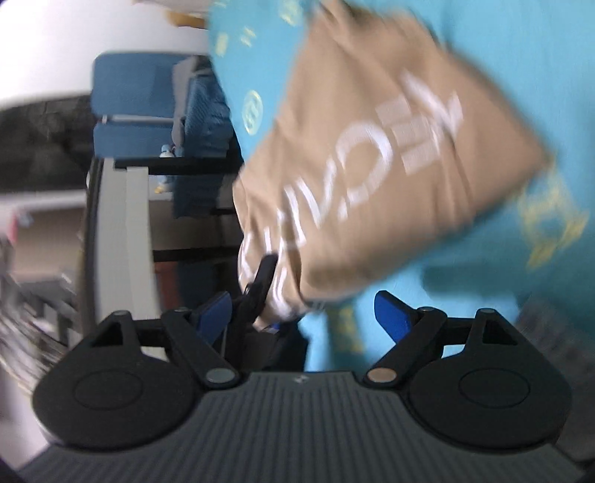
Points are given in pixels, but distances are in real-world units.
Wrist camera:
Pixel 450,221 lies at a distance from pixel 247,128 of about 16.2 inches.
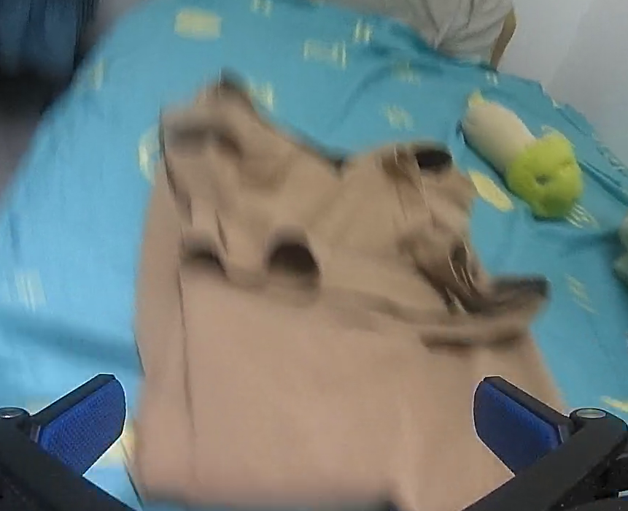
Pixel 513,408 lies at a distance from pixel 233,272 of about 9.2 inches.
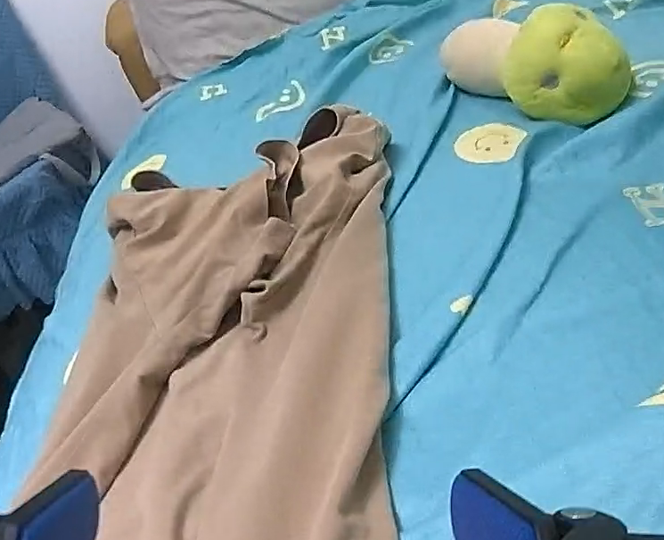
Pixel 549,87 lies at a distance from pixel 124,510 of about 18.8 inches.
